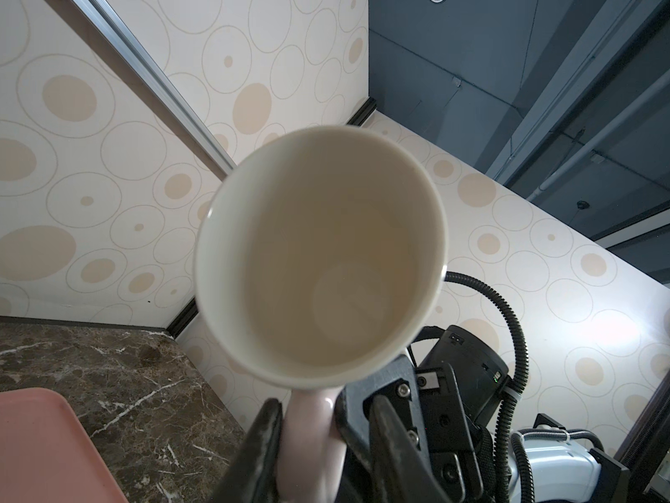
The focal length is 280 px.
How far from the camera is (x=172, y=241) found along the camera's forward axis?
0.656 metres

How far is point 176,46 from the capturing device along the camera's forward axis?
1.395 ft

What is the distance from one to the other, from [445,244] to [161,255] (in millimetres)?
726

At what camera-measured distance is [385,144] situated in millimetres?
94

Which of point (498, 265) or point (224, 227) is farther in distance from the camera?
point (498, 265)

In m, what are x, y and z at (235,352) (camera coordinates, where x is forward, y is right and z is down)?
(0.083, -0.030, 0.028)

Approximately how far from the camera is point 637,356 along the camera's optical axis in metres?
0.691

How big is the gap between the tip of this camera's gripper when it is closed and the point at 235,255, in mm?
61

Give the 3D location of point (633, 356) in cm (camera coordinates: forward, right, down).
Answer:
(69.2, 70.4, 23.1)

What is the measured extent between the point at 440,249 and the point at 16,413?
0.529 meters

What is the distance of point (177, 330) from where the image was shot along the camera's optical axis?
825 millimetres

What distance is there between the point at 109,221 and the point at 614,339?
1.141 m

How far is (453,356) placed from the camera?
0.769ft

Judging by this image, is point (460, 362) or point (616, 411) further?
point (616, 411)

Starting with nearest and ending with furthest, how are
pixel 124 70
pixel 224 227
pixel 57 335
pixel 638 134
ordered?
pixel 224 227
pixel 124 70
pixel 57 335
pixel 638 134

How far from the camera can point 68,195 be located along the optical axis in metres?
0.431

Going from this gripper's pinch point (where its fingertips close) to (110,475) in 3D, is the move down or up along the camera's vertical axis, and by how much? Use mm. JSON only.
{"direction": "down", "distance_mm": 218}

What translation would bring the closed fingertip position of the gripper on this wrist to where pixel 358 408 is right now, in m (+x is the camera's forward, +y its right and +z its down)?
(0.027, 0.014, 0.012)

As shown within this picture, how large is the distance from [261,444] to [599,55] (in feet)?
8.806

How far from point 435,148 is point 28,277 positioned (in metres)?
1.010

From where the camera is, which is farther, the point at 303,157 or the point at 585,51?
the point at 585,51

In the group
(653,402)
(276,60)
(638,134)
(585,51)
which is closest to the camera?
(276,60)

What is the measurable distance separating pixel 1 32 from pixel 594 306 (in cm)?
116.0

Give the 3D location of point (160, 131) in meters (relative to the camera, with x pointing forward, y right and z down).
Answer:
(0.486, -0.310, -0.198)

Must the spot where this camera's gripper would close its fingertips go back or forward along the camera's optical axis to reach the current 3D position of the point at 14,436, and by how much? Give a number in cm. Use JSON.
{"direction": "forward", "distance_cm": 21.8}

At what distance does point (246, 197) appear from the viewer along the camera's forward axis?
10.5 centimetres

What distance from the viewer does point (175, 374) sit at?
64.2 centimetres
